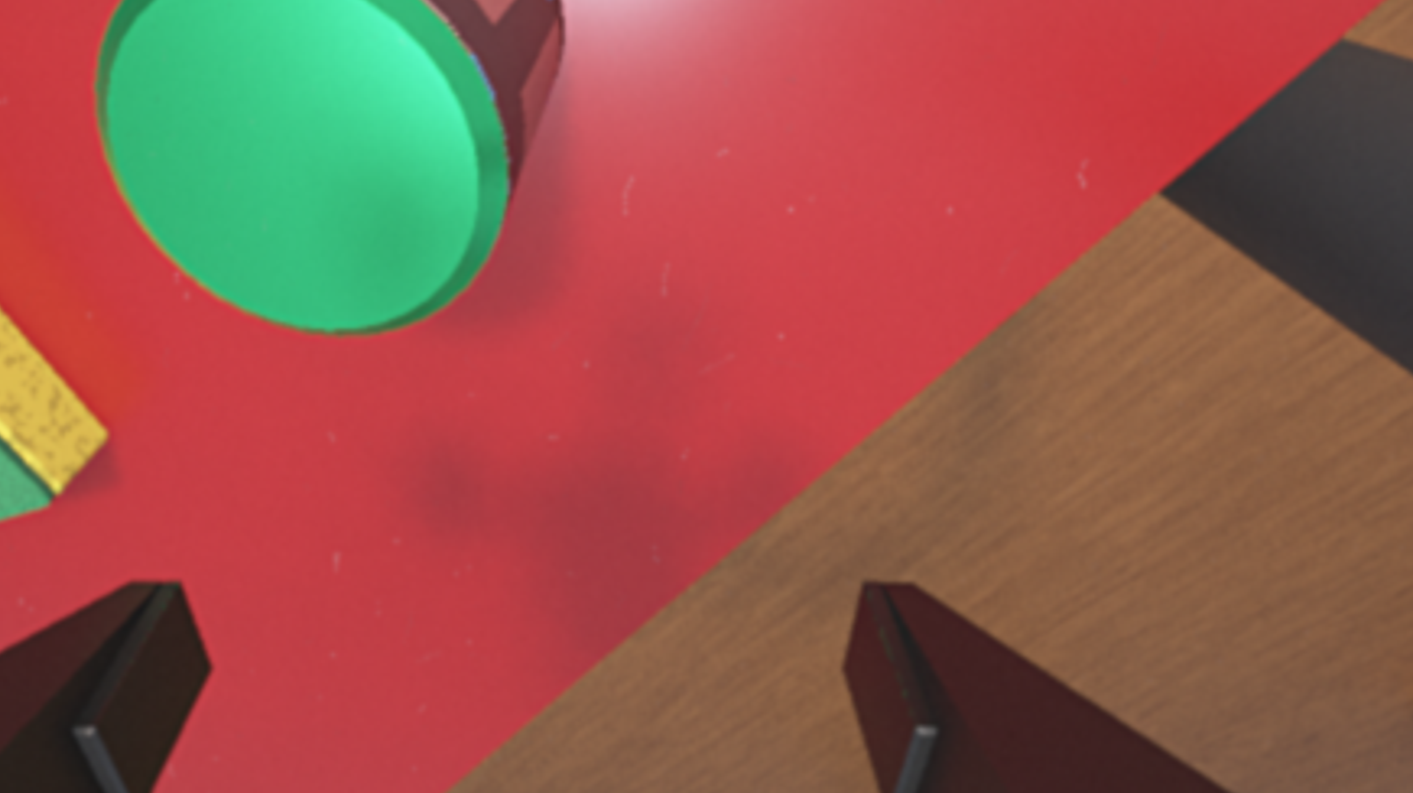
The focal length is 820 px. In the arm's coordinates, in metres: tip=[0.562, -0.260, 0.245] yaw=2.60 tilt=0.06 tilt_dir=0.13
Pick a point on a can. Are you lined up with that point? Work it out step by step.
Can: at (332, 105)
Spot straight below the gripper: (593, 180)
Error right in the image ≈ -0.032 m
Error up in the image ≈ 0.055 m
Image right, in the arm's axes = (cos(yaw), sin(yaw)) = (cos(2.60), sin(2.60)) = (-0.857, 0.516)
Image up, in the arm's axes = (-sin(yaw), cos(yaw)) = (-0.516, -0.857)
Move = error right × image right + error up × image up = -0.032 × (-0.857, 0.516) + 0.055 × (-0.516, -0.857) = (-0.001, -0.064) m
Target = tip + move = (0.562, -0.260) + (-0.001, -0.064) = (0.561, -0.324) m
Length of the move = √((-0.001)² + (-0.064)²) = 0.064 m
Lined up (within 0.02 m)? 0.064 ≥ 0.02, so no
